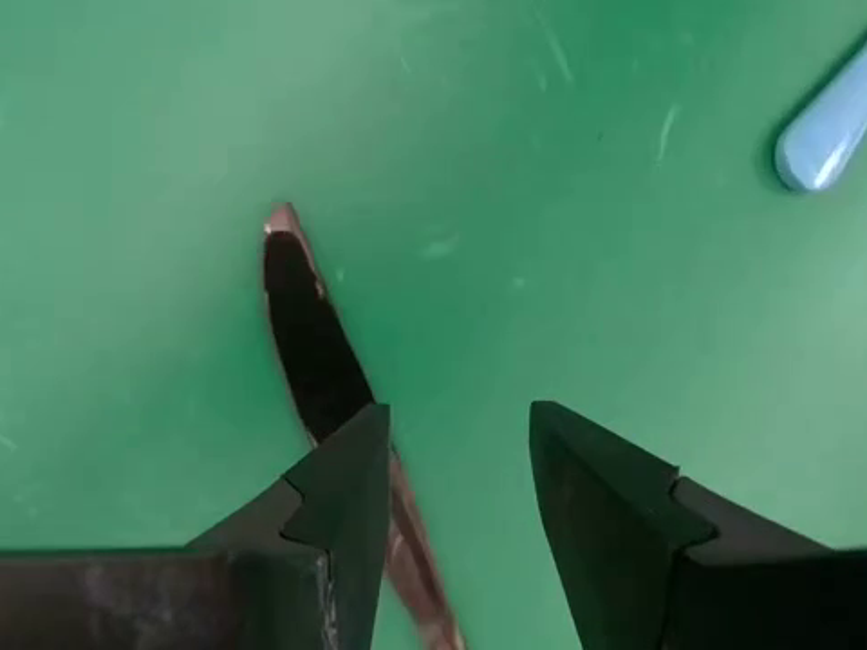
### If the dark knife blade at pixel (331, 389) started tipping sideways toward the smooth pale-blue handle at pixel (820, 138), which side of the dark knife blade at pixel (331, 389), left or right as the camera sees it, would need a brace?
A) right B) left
A

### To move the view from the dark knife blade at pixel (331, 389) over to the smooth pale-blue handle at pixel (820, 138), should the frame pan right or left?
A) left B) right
B

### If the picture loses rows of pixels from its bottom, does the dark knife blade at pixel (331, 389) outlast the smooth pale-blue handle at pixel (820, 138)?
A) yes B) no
B

